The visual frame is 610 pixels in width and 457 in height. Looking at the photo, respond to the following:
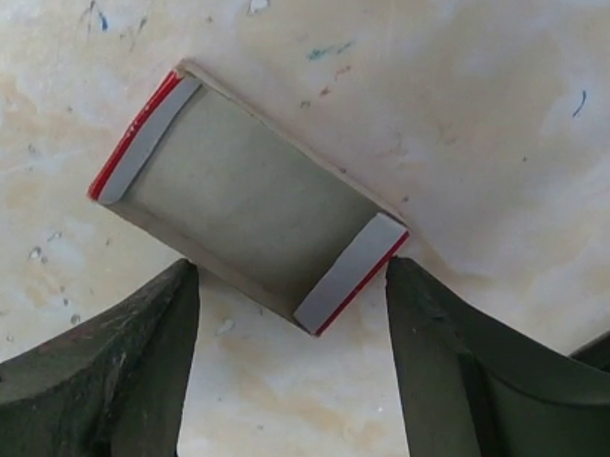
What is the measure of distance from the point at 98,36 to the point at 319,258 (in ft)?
0.247

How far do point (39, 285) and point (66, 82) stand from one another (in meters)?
0.054

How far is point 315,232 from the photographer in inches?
5.87

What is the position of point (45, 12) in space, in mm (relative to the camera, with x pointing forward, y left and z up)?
(125, 57, 47)

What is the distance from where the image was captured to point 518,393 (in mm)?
65

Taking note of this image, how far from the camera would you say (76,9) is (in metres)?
0.125

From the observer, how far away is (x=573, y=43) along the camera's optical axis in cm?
13.6

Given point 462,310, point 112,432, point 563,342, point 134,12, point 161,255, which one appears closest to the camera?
point 112,432

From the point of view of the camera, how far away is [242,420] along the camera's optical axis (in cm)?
17.2

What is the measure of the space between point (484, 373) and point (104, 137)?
101 millimetres

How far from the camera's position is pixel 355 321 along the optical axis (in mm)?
162

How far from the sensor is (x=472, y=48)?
0.135m

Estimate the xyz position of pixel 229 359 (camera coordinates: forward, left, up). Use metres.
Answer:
(0.164, 0.021, -0.036)

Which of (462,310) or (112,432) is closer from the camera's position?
(112,432)

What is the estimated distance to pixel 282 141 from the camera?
14.0cm

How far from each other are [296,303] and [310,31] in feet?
0.229

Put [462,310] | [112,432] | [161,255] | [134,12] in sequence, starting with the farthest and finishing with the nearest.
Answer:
[161,255] > [134,12] > [462,310] > [112,432]

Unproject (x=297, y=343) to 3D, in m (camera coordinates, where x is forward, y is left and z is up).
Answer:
(0.163, 0.002, -0.032)

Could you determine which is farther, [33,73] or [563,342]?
[563,342]

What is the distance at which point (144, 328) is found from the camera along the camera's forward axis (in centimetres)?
10.0

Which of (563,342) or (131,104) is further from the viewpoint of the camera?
(563,342)

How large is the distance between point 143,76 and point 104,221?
0.038 metres
